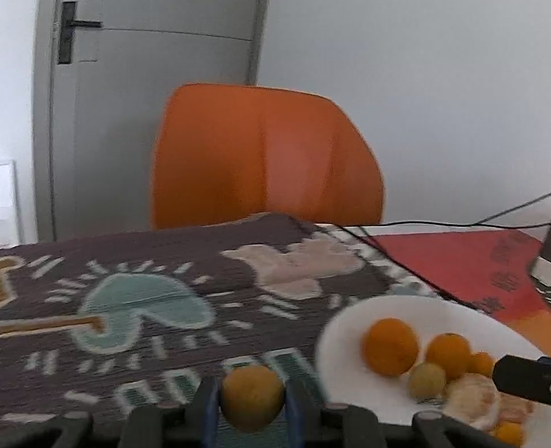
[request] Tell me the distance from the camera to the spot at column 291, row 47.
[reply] Roughly 59.3 in.
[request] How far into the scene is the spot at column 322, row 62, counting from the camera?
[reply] It's about 54.2 in away.
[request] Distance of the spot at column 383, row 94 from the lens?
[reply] Depth: 45.6 in.
